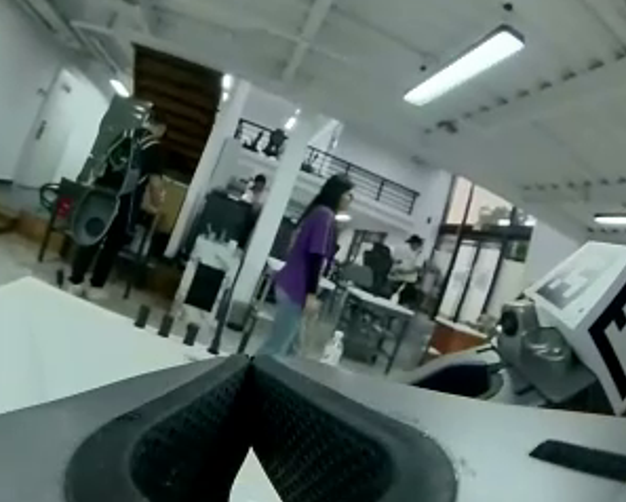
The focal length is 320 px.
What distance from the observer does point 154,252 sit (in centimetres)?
324.7

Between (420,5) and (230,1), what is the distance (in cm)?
161.3

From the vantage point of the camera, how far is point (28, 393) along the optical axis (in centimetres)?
50.7

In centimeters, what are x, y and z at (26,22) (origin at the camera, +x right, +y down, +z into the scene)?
(-321.2, -259.7, 213.0)

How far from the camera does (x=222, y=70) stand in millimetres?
3029

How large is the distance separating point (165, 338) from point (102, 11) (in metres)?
3.781

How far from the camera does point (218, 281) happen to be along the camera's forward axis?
9.208 ft

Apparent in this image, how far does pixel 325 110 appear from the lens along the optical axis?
338.7 cm

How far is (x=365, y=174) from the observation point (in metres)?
5.616

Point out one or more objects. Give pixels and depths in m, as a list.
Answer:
- bathtub (15,349): 0.593 m

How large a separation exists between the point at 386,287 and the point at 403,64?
303.5 cm

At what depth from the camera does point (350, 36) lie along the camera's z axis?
238.6 cm

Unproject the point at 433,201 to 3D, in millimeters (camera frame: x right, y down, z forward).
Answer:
(2284, -885, 6017)

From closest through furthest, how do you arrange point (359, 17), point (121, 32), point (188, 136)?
point (359, 17), point (121, 32), point (188, 136)

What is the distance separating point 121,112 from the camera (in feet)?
9.475

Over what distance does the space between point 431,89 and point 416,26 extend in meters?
0.505

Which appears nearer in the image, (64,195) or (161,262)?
(64,195)

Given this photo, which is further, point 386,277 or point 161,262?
point 386,277
